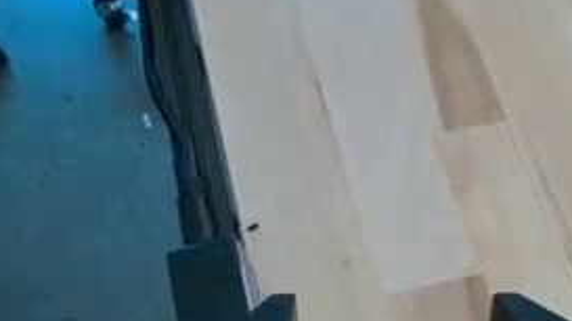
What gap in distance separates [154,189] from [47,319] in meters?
0.263

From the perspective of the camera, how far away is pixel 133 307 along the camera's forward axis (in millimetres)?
1064

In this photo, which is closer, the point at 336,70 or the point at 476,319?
the point at 476,319

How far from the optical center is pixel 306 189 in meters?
0.301

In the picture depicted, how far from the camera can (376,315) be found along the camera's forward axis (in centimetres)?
27.2

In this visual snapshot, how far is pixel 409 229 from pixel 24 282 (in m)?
0.940

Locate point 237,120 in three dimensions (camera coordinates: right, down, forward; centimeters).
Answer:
(-2.1, -1.8, 32.0)

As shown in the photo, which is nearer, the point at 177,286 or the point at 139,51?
the point at 177,286

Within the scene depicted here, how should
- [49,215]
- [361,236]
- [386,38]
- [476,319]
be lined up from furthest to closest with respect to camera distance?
[49,215], [386,38], [361,236], [476,319]

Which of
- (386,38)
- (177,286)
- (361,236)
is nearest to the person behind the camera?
(177,286)

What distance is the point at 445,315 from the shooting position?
10.65 inches

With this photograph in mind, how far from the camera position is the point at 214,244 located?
0.232 m

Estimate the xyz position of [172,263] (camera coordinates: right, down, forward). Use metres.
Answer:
(-0.037, 0.034, 0.229)

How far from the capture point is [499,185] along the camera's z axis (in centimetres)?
29.9

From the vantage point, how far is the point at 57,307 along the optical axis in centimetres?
107.0

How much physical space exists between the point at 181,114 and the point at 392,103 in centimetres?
9.9

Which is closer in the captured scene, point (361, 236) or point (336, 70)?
point (361, 236)

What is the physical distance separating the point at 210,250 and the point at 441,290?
103 mm

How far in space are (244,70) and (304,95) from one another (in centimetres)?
3.3

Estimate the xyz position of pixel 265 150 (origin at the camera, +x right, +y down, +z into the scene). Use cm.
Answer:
(-0.9, -0.4, 31.2)

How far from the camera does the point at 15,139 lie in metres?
1.221

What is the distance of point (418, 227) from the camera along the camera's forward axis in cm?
29.0

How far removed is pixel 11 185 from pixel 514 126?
1032mm
